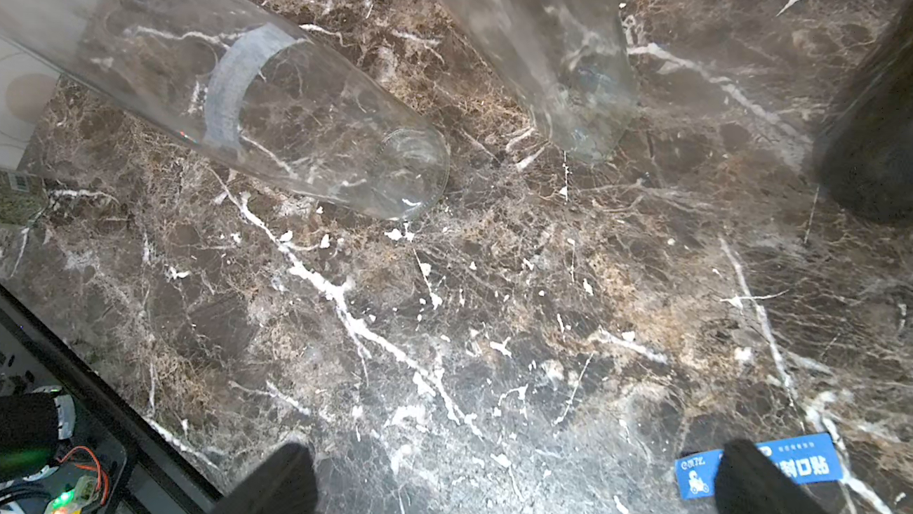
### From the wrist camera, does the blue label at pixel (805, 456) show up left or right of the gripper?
From what I can see, right.

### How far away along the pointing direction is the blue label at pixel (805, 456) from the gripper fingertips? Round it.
I'd say 0.10 m.

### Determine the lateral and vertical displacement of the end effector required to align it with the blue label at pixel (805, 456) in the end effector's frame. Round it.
Move the gripper 0.15 m right and 0.13 m down.

